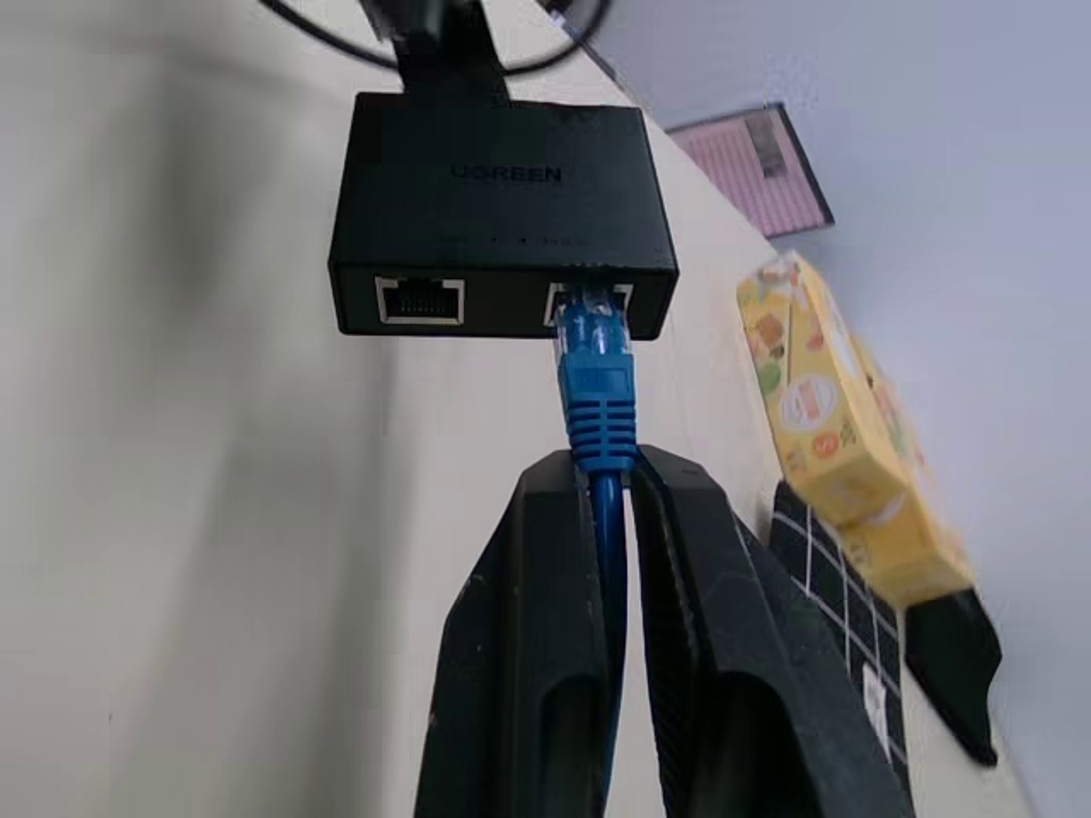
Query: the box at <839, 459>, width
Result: 7.2 cm
